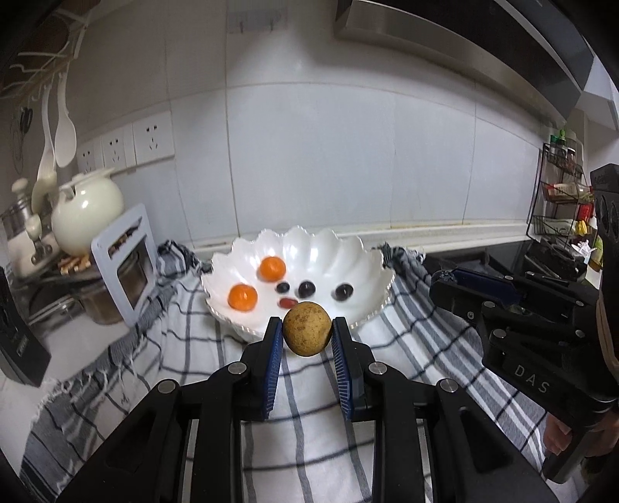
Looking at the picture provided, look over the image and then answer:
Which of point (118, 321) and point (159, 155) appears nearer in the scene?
point (118, 321)

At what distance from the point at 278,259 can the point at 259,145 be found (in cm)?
21.2

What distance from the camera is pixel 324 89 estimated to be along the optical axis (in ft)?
1.157

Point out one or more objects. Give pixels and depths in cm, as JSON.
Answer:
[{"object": "checked cloth", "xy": [186, 348], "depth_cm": 29.1}, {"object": "tan fruit", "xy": [306, 329], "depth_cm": 10.7}]

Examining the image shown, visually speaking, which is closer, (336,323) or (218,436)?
(218,436)

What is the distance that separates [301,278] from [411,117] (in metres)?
0.409

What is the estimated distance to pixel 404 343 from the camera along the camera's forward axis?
28.5 centimetres

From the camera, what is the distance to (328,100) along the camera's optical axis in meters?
0.365

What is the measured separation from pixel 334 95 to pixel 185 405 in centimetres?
47.7

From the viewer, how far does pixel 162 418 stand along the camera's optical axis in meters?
0.049

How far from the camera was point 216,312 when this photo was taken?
0.271 m

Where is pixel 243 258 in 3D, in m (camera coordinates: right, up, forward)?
(-0.113, 0.008, 0.413)

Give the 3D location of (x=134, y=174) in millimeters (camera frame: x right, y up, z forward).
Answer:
(-341, 175, 357)

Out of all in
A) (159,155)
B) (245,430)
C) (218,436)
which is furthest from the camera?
(159,155)

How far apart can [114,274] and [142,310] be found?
84mm

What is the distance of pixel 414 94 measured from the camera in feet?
1.217

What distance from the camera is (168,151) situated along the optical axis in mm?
353

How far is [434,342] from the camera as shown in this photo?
273 mm
